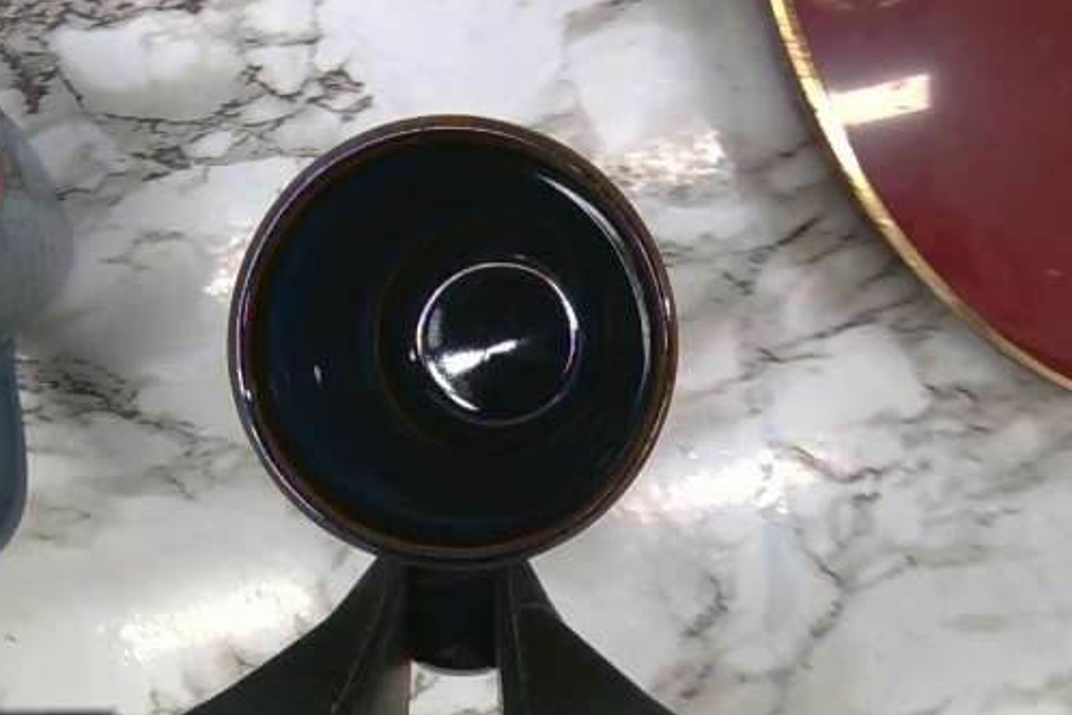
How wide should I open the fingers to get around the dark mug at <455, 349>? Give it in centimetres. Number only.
6.2
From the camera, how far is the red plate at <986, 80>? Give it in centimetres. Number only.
20.3
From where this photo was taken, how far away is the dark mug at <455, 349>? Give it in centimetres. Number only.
14.7
